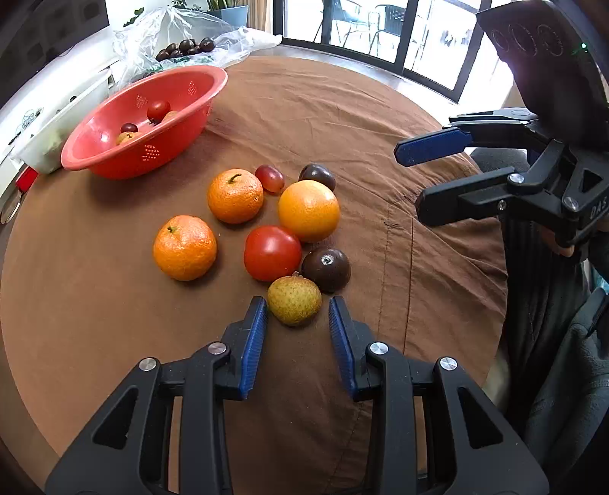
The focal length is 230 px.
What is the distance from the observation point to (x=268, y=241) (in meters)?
0.127

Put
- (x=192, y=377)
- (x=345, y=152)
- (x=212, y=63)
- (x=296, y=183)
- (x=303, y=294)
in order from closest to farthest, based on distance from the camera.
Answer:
(x=192, y=377), (x=303, y=294), (x=296, y=183), (x=345, y=152), (x=212, y=63)

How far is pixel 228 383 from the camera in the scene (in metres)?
0.065

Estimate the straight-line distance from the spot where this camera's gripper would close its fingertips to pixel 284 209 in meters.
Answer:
0.056

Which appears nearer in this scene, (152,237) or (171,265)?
(171,265)

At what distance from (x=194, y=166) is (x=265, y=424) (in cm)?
21.0

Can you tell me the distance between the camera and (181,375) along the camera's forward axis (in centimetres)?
6.6

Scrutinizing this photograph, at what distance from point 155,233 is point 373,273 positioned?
0.162 metres

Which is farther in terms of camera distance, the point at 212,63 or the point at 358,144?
the point at 212,63

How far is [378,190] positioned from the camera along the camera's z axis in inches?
7.26

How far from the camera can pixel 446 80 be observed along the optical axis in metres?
1.441

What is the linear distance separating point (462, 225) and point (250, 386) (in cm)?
20.3

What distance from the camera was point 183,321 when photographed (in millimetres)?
128

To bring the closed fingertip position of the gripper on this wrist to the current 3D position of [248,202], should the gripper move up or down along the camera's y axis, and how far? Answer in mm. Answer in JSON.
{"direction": "up", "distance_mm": 62}

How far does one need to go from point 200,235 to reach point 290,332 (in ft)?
0.249

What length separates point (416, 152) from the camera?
13.5cm

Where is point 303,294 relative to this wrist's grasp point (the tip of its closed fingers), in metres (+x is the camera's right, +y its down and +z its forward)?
(0.003, -0.009, -0.012)

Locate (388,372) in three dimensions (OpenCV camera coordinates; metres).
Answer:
(0.028, 0.040, 0.062)

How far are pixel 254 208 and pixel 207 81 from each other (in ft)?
0.601

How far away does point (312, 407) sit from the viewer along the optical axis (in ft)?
0.352

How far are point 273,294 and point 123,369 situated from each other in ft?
0.387

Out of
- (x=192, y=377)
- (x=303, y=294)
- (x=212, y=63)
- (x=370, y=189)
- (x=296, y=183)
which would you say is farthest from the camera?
(x=212, y=63)

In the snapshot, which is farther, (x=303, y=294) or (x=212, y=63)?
(x=212, y=63)

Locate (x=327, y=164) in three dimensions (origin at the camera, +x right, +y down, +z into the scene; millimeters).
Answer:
(26, -71, 199)

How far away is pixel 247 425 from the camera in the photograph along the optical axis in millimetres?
100

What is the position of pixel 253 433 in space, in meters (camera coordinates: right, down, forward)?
(-0.025, 0.105, 0.098)

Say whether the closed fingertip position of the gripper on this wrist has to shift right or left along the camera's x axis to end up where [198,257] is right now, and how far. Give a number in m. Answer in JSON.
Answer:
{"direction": "left", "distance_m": 0.056}
